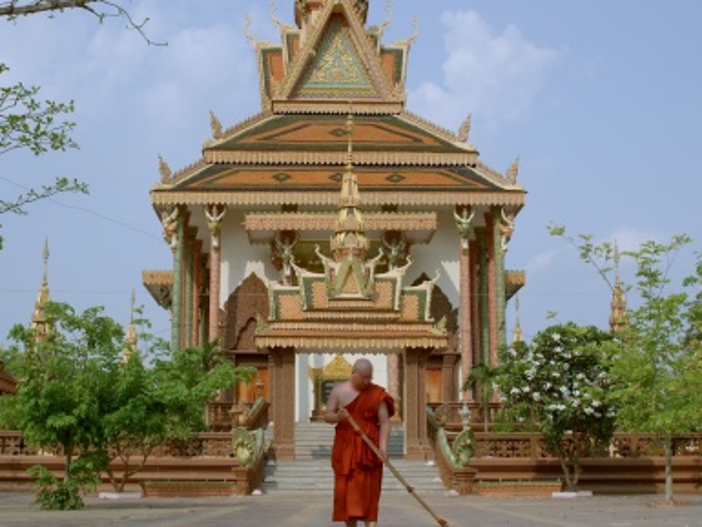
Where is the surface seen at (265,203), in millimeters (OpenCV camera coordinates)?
(-2544, -1786, 37118)

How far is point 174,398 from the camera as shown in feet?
61.4

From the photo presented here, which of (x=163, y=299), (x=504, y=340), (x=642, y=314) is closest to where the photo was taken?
(x=642, y=314)

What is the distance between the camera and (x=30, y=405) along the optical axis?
17926 mm

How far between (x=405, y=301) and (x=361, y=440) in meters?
19.8

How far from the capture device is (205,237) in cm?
4152

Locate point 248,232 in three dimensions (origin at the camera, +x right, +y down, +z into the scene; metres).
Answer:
(-3.13, -0.95, 38.28)

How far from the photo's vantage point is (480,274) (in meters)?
40.4

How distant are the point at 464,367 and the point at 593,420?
12623 millimetres

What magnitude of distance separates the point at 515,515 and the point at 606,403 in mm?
7079

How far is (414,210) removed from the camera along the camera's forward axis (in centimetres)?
3790

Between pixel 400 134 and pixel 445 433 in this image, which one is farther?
pixel 400 134

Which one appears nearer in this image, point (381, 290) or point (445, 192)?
point (381, 290)

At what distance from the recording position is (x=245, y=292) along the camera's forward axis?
1545 inches

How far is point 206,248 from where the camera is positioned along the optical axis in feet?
138

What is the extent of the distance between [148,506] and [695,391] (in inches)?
372

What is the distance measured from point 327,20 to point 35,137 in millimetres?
31856

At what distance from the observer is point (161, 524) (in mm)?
14398

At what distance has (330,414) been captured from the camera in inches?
410

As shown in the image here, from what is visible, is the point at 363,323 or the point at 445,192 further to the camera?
the point at 445,192

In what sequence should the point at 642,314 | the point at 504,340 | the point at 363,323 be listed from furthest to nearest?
the point at 504,340
the point at 363,323
the point at 642,314

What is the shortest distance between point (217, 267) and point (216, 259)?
234mm

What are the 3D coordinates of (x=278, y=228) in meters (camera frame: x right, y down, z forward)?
(-2.15, -1.02, 36.95)
